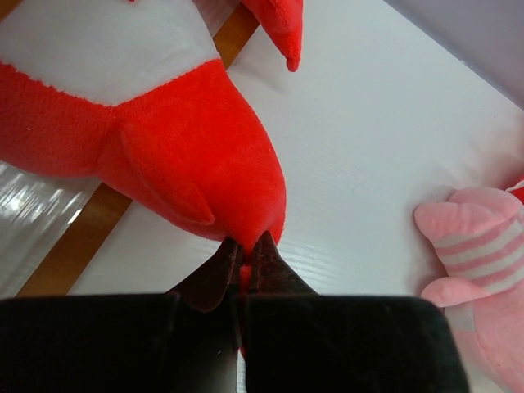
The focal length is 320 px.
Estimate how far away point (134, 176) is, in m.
0.129
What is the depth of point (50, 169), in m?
0.132
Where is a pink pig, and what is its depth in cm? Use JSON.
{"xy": [473, 229], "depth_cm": 27.4}
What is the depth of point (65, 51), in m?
0.118
